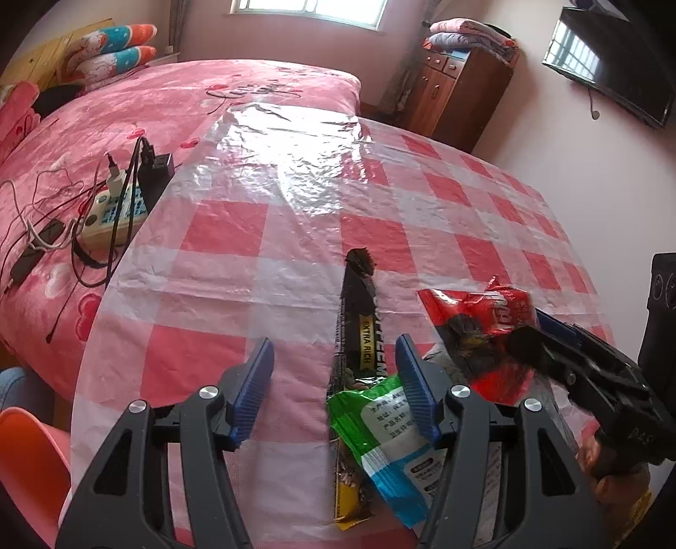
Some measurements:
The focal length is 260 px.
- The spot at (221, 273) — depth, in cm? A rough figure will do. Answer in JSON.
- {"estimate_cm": 15}
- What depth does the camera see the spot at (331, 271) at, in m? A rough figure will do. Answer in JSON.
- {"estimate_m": 0.17}
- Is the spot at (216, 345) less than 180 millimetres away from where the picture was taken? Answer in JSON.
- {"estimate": true}
